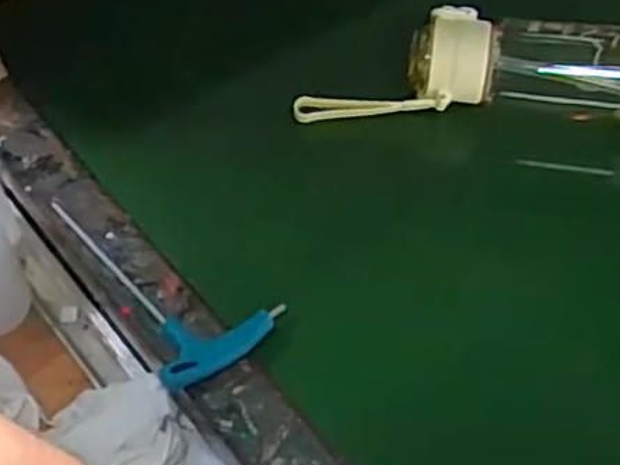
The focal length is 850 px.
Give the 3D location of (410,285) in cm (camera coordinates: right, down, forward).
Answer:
(9.0, 4.7, 76.4)

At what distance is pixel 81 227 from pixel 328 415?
0.949 ft

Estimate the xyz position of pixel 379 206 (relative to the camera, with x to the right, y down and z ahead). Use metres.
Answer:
(0.066, -0.025, 0.808)

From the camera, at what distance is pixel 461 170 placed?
0.746 meters

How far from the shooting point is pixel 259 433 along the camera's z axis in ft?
1.733

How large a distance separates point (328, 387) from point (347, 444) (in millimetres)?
58

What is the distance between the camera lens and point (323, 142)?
863 millimetres

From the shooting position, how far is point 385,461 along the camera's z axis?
712mm

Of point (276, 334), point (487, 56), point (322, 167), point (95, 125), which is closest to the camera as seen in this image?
point (276, 334)

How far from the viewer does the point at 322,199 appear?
2.800 ft

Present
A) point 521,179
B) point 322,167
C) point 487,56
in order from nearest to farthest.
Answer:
1. point 487,56
2. point 521,179
3. point 322,167

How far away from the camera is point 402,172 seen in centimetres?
78.9

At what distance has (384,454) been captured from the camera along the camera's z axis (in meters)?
0.716

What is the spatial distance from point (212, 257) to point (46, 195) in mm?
290

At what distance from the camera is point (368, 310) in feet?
2.575

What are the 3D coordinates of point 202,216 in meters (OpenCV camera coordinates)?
(-0.118, -0.018, 0.920)

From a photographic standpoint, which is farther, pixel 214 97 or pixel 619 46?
pixel 214 97

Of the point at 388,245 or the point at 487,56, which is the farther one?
the point at 388,245

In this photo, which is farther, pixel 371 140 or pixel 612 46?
pixel 371 140

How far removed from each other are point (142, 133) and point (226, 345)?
46.0 cm

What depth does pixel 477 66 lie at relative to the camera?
0.660m

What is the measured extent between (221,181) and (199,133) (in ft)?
0.204

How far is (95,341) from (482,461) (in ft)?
1.041
